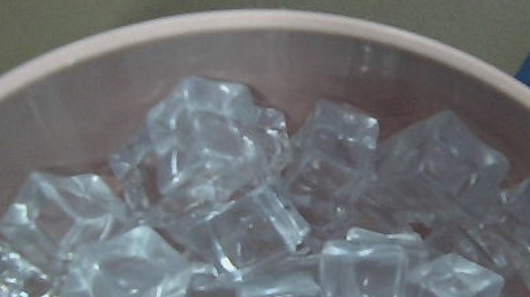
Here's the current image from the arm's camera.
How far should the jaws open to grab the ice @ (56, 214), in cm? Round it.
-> 3 cm
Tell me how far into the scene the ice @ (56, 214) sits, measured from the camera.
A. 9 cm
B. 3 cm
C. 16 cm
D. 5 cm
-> C.
